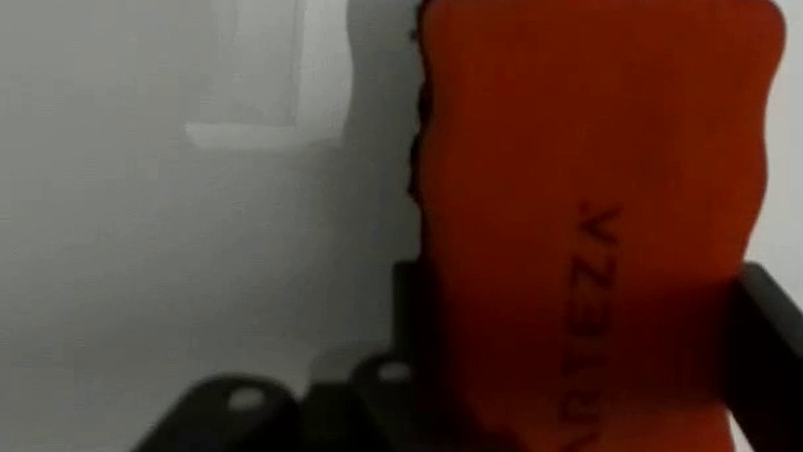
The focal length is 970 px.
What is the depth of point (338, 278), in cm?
16.9
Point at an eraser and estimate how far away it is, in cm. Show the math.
Position in the image: (600, 120)
Edge pixels: (421, 254), (739, 268)
Span in pixels = √((739 − 421)² + (268 − 254)²) = 318 px
Real span ≈ 5.1 cm
Distance = focal length × real span / span in pixels = 970 × 5.1 / 318 = 15.6 cm
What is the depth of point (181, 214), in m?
0.15
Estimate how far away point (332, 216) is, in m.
0.17
